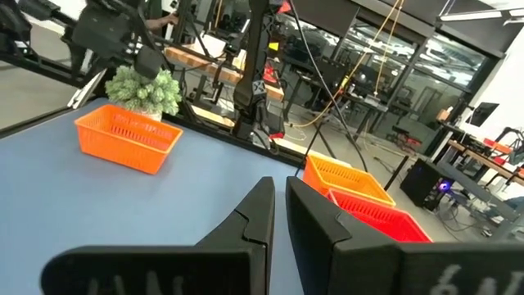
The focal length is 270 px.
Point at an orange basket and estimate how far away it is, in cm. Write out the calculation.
Location: (359, 180)
Edge pixels: (305, 171), (386, 193)
Size in pixels = √((386 - 305)² + (193 - 171)²) = 84 px
Physical size ≈ 16.1 cm
Depth = focal length · physical size / size in pixels = 270 · 16.1 / 84 = 51.8 cm
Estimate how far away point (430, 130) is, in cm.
419.5
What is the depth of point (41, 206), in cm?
32.0
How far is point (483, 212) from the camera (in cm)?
291.0
